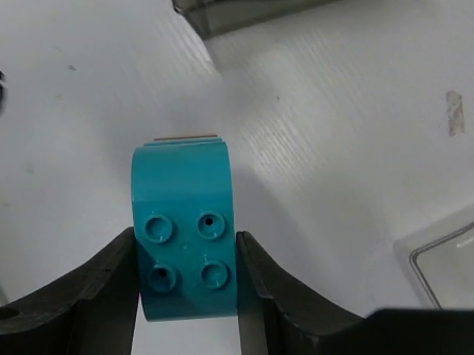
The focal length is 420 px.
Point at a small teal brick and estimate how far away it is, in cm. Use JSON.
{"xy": [182, 193], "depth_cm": 13.0}
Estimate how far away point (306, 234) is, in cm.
31.0
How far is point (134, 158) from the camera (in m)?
0.138
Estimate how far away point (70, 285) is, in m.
0.093
